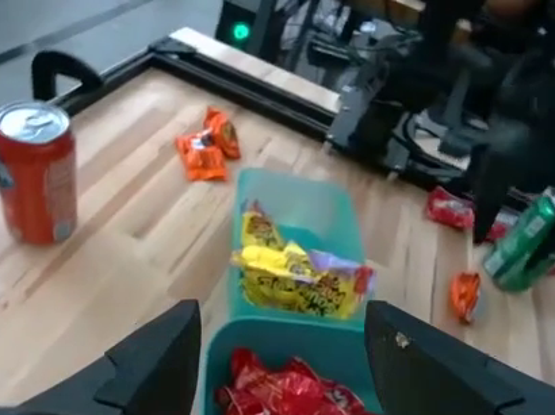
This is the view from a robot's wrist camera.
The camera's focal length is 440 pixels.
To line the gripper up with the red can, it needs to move 17.6 centimeters left.
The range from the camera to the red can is 33.6 centimeters.
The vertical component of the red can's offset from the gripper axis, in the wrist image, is 1.7 centimeters up.
